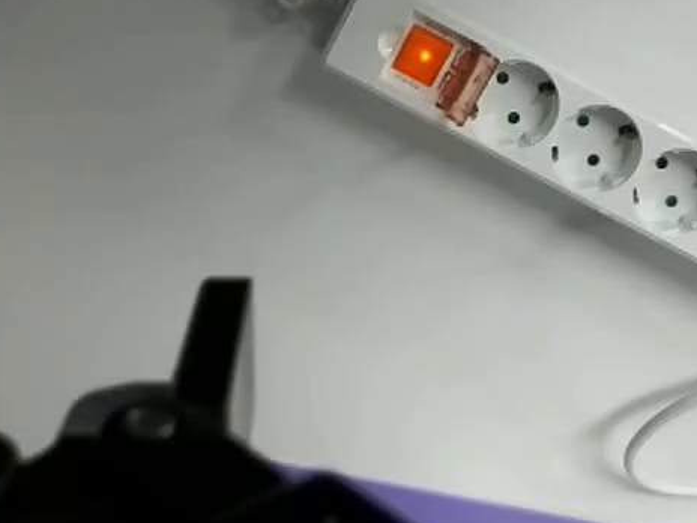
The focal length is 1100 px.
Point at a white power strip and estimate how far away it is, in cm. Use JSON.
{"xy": [458, 77], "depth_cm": 48.5}
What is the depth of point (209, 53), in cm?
51.0
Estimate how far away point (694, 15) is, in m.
0.507
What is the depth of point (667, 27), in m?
0.508
